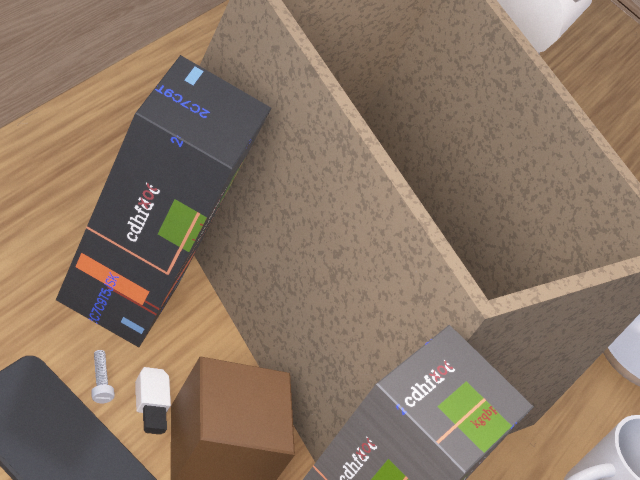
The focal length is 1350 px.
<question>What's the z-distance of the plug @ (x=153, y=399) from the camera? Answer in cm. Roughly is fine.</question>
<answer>approximately 91cm</answer>
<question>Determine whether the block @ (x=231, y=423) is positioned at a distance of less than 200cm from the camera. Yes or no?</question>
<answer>yes</answer>
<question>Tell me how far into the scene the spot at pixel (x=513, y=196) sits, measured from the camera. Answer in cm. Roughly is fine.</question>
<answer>approximately 101cm</answer>
